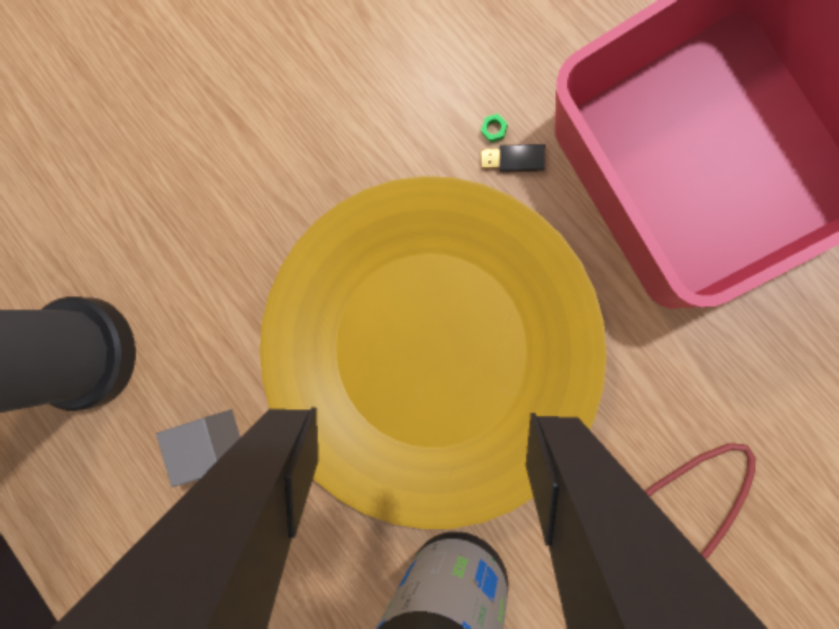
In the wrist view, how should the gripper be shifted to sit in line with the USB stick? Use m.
Move 0.059 m to the right and 0.024 m up to align with the USB stick.

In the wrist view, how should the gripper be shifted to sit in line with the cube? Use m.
Move 0.161 m to the left and 0.166 m down to align with the cube.

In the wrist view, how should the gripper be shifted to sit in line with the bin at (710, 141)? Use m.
Move 0.181 m to the right and 0.036 m up to align with the bin.

